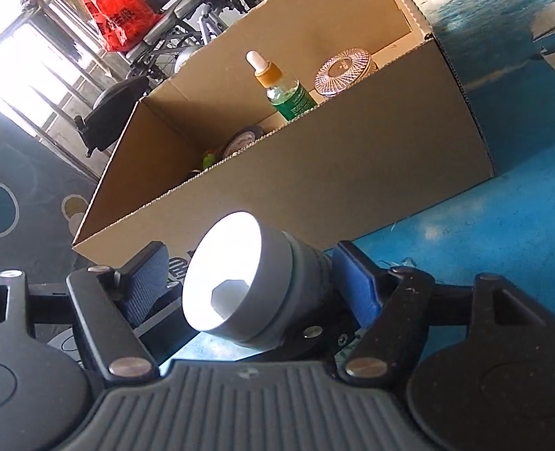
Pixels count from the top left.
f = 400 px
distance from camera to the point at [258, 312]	13.2 cm
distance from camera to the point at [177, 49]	150.3 cm
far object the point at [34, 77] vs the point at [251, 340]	the point at [34, 77]
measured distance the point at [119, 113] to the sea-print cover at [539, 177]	120.7 cm
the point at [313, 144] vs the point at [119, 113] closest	the point at [313, 144]
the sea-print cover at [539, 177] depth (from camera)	20.6 cm
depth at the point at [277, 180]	23.2 cm
